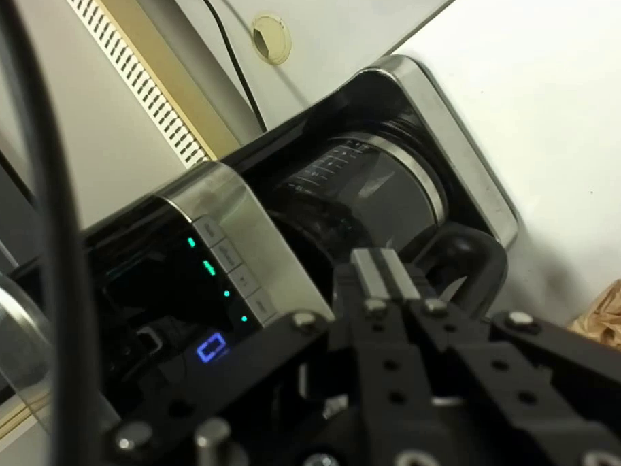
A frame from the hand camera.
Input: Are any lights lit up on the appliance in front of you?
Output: Yes, there are small green lights and a blue symbol lit on its panel.
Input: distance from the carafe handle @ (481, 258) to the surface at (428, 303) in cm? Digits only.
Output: 25.3
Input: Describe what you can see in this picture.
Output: A black and silver coffee maker with a glass carafe appears tilted on a white surface, with a dark gripper near the carafe's handle, a blurry black cable at the left and some crumpled brown material at the right edge.
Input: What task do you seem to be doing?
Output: I seem to be reaching for the handle of the coffee maker's carafe, either to take it out or put it in place.
